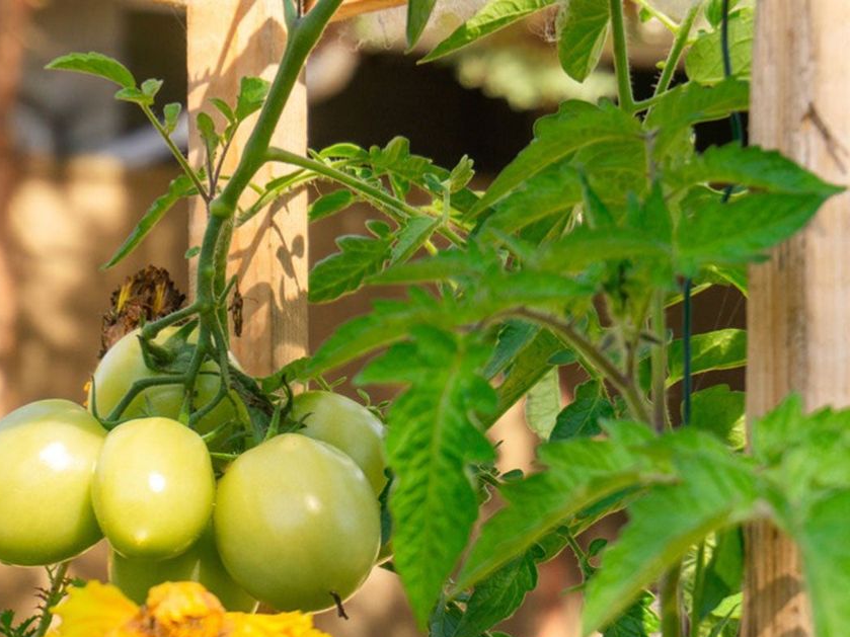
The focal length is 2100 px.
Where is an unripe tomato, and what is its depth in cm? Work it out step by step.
Position in the image: (297, 524)
Edge pixels: (262, 443), (331, 606)
Apparent span = √((331 - 262)² + (606 - 443)²) = 177 px
Actual span ≈ 5.2 cm
Distance from the camera = focal length · actual span / apparent span = 2100 · 5.2 / 177 = 61.7 cm
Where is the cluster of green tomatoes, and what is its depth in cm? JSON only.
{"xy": [183, 484], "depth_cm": 60.4}
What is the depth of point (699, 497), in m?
0.453
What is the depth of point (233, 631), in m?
0.547
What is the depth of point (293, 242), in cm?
79.0
